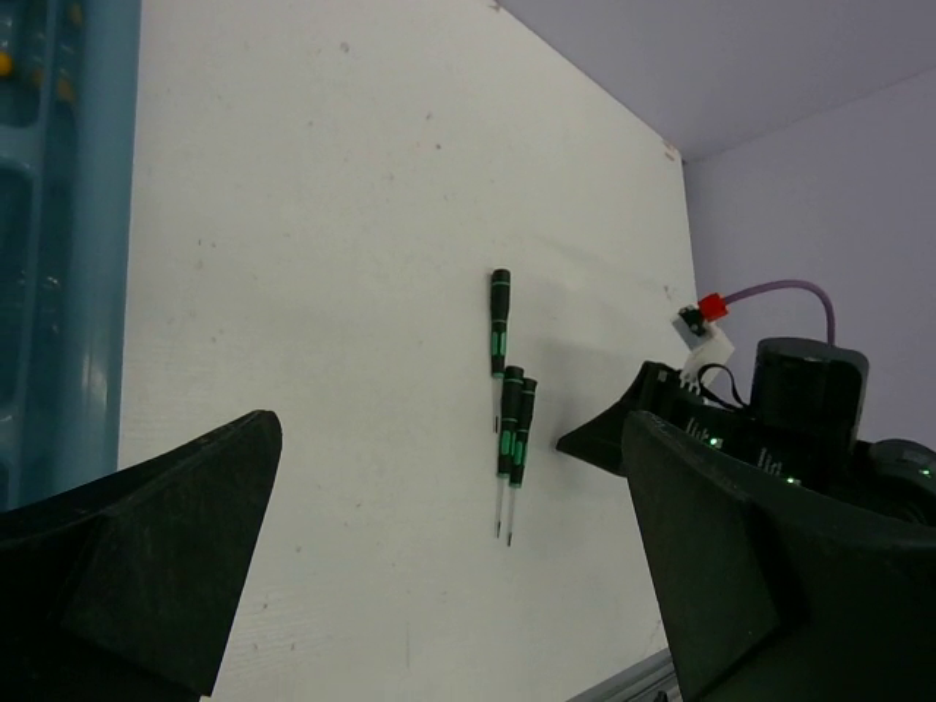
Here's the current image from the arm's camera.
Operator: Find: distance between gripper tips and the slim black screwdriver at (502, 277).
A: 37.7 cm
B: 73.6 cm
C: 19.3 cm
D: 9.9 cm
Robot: A: 37.7 cm
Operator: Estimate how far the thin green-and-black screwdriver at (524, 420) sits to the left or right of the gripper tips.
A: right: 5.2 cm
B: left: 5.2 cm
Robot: A: right: 5.2 cm
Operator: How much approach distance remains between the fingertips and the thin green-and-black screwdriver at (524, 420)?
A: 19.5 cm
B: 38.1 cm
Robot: A: 19.5 cm
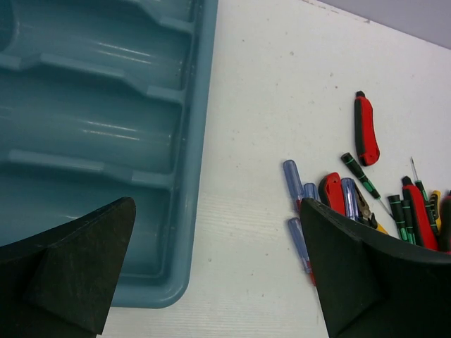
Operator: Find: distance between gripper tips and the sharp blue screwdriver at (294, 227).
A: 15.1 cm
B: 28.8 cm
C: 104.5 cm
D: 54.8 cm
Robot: B: 28.8 cm
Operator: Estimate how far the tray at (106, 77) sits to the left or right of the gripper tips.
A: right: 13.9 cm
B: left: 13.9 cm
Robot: B: left: 13.9 cm
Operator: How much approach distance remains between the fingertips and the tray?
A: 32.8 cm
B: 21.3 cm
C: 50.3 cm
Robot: B: 21.3 cm
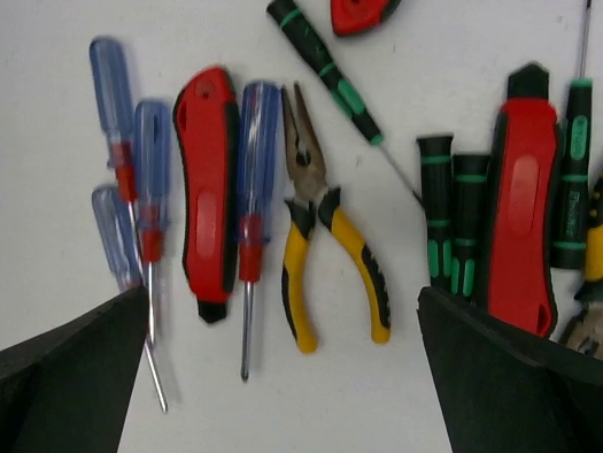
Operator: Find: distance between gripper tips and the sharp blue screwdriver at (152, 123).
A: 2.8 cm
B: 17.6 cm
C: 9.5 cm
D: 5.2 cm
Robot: B: 17.6 cm
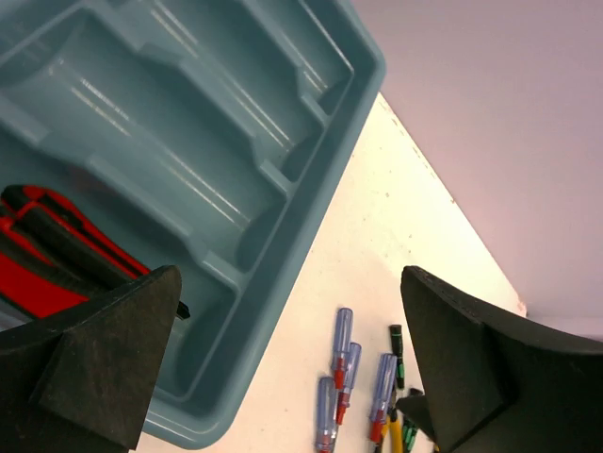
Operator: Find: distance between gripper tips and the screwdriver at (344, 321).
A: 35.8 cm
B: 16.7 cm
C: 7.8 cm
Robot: A: 35.8 cm
